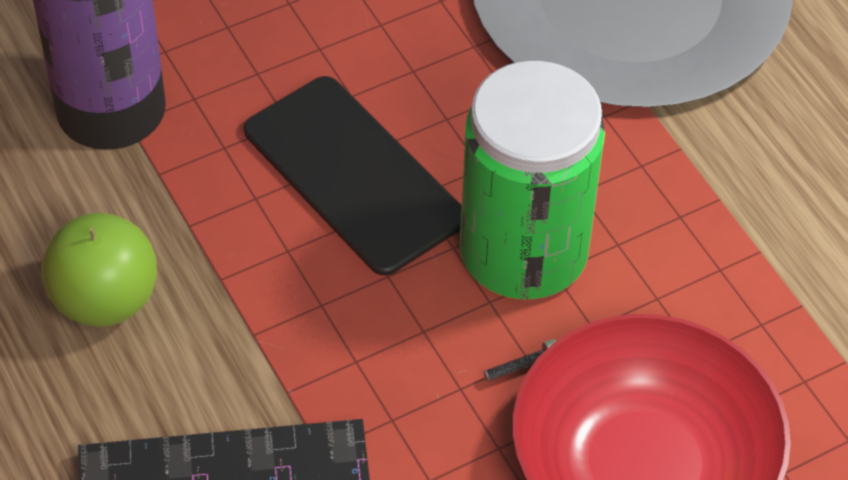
Is the jar @ [530, 179] more distant from the camera than 52 cm? Return a boolean.
Answer: True
Is the phone @ [355, 175] more distant from the camera than 80 cm? Return a boolean.
Answer: True
Is the bolt @ [516, 363] more distant from the camera than 200 cm? Return a boolean.
Answer: False
Is pixel [74, 410] more distant from the camera than 50 cm? Return a boolean.
Answer: True
Is pixel [560, 52] more distant from the camera than 70 cm? Return a boolean.
Answer: True
Is pixel [287, 431] more distant from the camera than 200 cm? Return a boolean.
Answer: False
